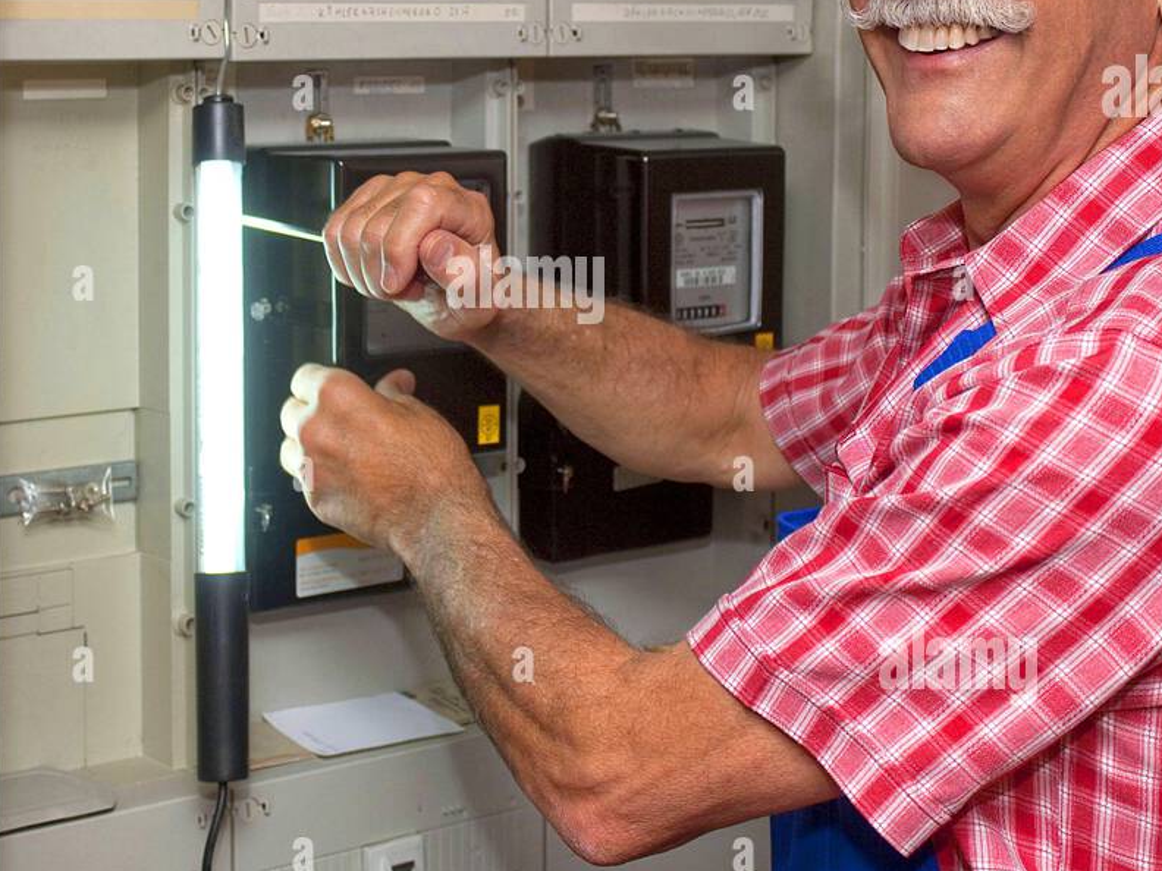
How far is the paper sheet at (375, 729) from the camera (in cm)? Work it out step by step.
Edge pixels: (264, 716), (462, 729)
Physical size ≈ 25.0 cm
Apparent size = sqrt((462 - 264)^2 + (729 - 716)^2) = 198 px
Focal length ≈ 1980 px
Depth = focal length * physical size / apparent size = 1980 * 25.0 / 198 = 250.0 cm
